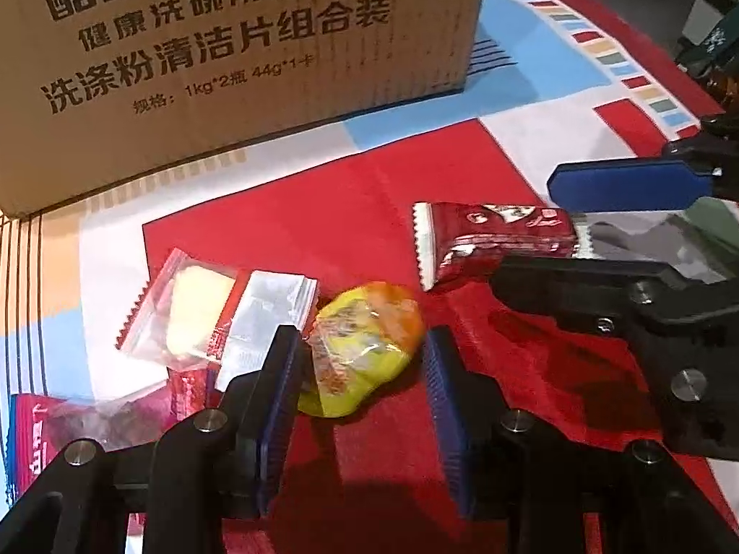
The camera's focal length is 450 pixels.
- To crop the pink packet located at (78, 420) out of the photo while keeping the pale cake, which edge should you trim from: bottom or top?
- Bottom
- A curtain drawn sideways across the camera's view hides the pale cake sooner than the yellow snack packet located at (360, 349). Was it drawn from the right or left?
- Left
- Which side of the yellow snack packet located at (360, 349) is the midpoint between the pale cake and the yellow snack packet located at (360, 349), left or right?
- Left
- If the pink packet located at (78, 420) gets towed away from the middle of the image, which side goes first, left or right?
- Left
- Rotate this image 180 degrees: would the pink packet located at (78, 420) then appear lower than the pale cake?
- No
